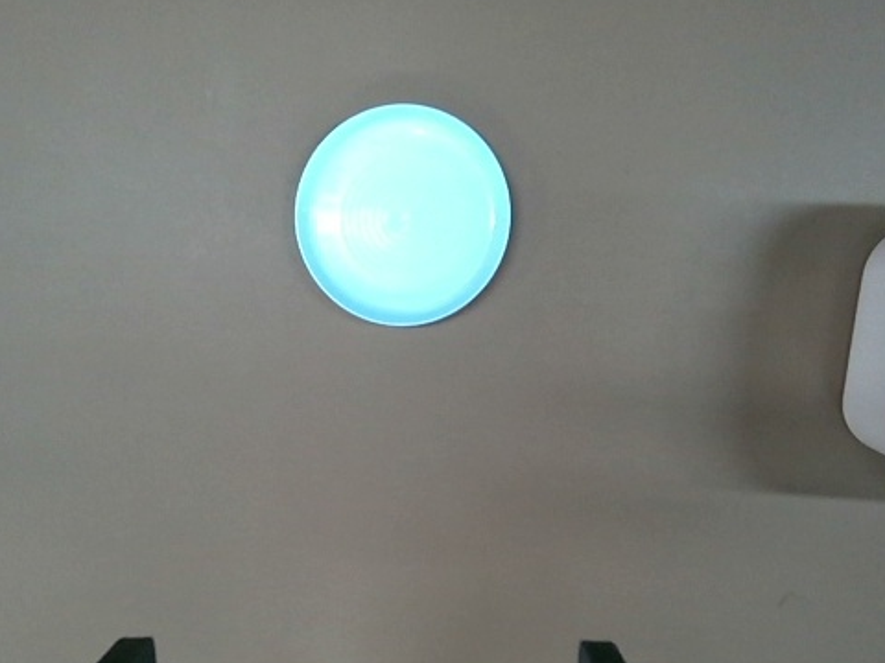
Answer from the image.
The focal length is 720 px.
> the blue plate @ (402, 216) how wide
Give it in millimeters. Number only.
188
> What's the range from the camera to the blue plate @ (402, 216)? Give it in millimeters. Number only.
624
